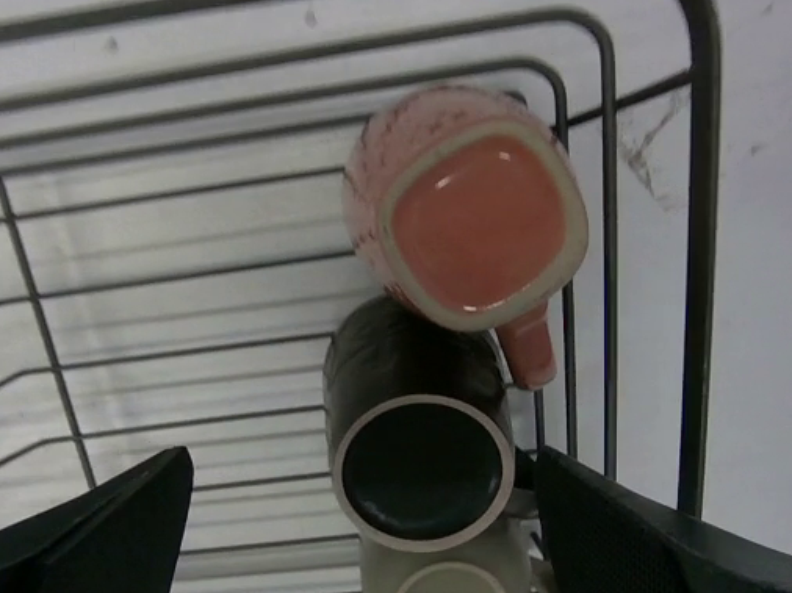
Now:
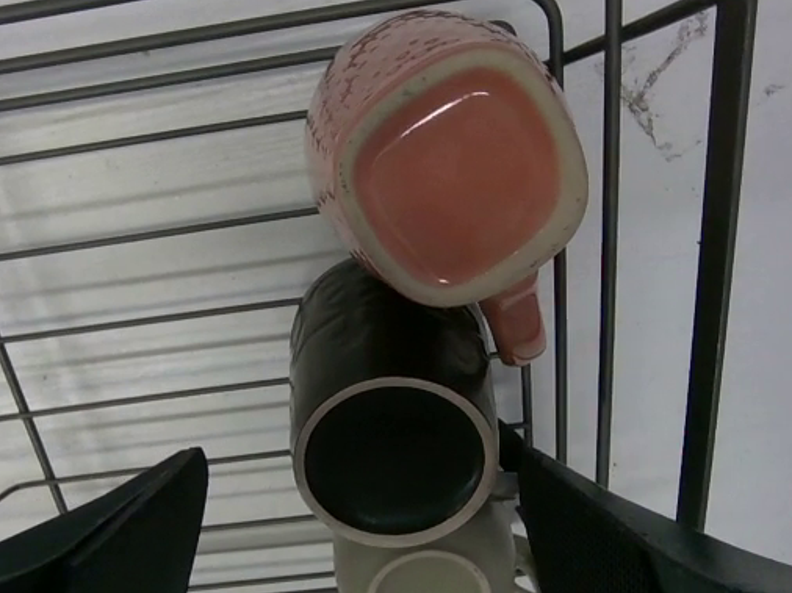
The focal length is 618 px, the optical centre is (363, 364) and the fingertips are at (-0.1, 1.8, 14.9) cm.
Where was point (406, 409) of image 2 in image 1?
[432, 424]
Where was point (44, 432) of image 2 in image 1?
[91, 455]
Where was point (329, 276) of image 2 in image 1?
[359, 311]
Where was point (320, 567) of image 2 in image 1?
[345, 587]
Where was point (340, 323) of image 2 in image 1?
[371, 351]
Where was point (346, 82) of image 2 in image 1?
[383, 145]
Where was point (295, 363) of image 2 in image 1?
[329, 388]
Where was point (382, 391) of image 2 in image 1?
[411, 407]
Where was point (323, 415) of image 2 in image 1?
[359, 429]
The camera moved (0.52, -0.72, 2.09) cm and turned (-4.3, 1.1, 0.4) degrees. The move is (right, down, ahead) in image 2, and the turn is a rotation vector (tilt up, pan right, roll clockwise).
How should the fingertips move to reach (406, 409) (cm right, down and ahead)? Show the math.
Match in image 1: (432, 424)
Lens distortion: small
Without the rotation = (432, 424) rotated by (4.3, -1.1, -0.4) degrees = (420, 377)
Shift in y = 377 − 409 = -32 px
Pixels from centre = 377 − 364 = 13 px
Depth = (focal length × move down − pixels from centre × move ahead) / shift = (618 × (-0.72) − 13 × 2.09) / (-32) = (-444.96 − 27.17) / (-32) = -472.13 / (-32) = 14.8 cm
Right of the camera = (x − centre x) × depth / focal length = (406 − 363) × 14.8 / 618 = 1.0 cm
Down from the camera = (y − centre y) × depth / focal length = (409 − 364) × 14.8 / 618 = 1.1 cm
Offset = (right, down, depth) − fingertips = (1.0, 1.1, 14.8) − (-0.1, 1.8, 14.9) = (1.1, -0.7, -0.1) cm
Would the fingertips close on that exact spot? yes
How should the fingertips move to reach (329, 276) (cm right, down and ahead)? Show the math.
Match in image 1: (359, 311)
Lens distortion: small
Without the rotation = (359, 311) rotated by (4.3, -1.1, -0.4) degrees = (346, 264)
Shift in x = 346 − 329 = 17 px
Pixels from centre = 346 − 363 = -17 px
Depth = (focal length × move right − pixels from centre × move ahead) / shift = (618 × 0.52 − (-17) × 2.09) / 17 = (321.36 − (-35.53)) / 17 = 356.89 / 17 = 21.0 cm
Right of the camera = (x − centre x) × depth / focal length = (329 − 363) × 21.0 / 618 = -1.2 cm
Down from the camera = (y − centre y) × depth / focal length = (276 − 364) × 21.0 / 618 = -3.0 cm
Offset = (right, down, depth) − fingertips = (-1.2, -3.0, 21.0) − (-0.1, 1.8, 14.9) = (-1.1, -4.8, 6.1) cm
Would the fingertips close on that exact spot? no
